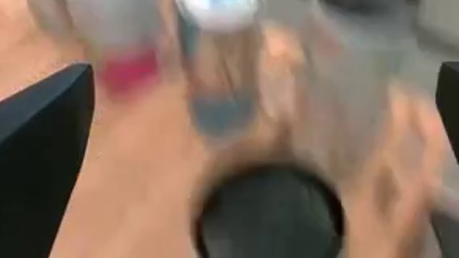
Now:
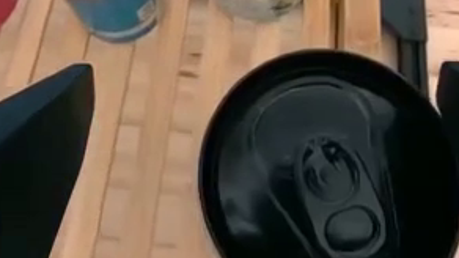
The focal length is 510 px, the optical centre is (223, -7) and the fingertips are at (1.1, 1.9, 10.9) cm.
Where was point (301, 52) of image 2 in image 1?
[291, 162]
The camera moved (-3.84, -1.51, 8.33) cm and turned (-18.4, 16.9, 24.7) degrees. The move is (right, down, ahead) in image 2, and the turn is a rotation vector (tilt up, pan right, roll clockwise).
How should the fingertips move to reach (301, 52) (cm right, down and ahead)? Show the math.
Same point in image 1: (291, 162)
Lens distortion: small
Corrected for the turn = (291, 162) rotated by (18.4, -16.9, -24.7) degrees = (170, -14)
Disparity in x = 170 - 301 = -131 px
Pixels from centre = 170 - 223 = -53 px
Depth = (focal length × move right - pixels from centre × move ahead) / disparity = (510 × (-3.84) - (-53) × 8.33) / (-131) = (-1958.4 - (-441.49)) / (-131) = -1516.91 / (-131) = 11.6 cm
Right of the camera = (x - centre x) × depth / focal length = (301 - 223) × 11.6 / 510 = 1.8 cm
Down from the camera = (y - centre y) × depth / focal length = (52 - (-7)) × 11.6 / 510 = 1.3 cm
From the fingertips = (right, down, depth) - fingertips = (1.8, 1.3, 11.6) - (1.1, 1.9, 10.9) = (0.7, -0.6, 0.7) cm
Between the fingers? maybe
